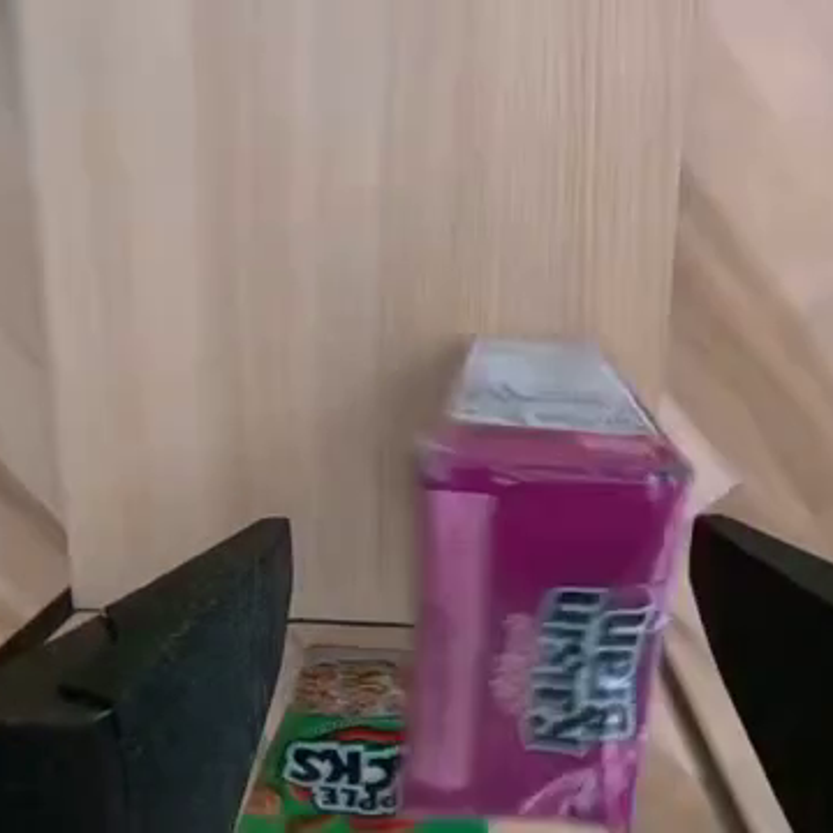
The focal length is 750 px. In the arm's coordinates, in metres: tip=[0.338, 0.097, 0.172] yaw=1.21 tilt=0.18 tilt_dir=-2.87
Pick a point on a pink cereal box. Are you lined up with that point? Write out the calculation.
Pink cereal box: at (551, 612)
Spot straight below the gripper: (504, 524)
Gap right in the image ≈ 0.008 m
Gap up in the image ≈ -0.014 m
Image right, in the arm's axes = (cos(yaw), sin(yaw)) = (cos(1.21), sin(1.21)) = (0.353, 0.936)
Image up, in the arm's axes = (-sin(yaw), cos(yaw)) = (-0.936, 0.353)
Move = gap right * image right + gap up * image up = 0.008 * (0.353, 0.936) + (-0.014) * (-0.936, 0.353) = (0.016, 0.003) m
Goal = tip + move = (0.338, 0.097) + (0.016, 0.003) = (0.354, 0.100) m
Length of the move = sqrt(0.016^2 + 0.003^2) = 0.016 m
Lined up (within 0.02 m)? 0.016 < 0.02, so yes
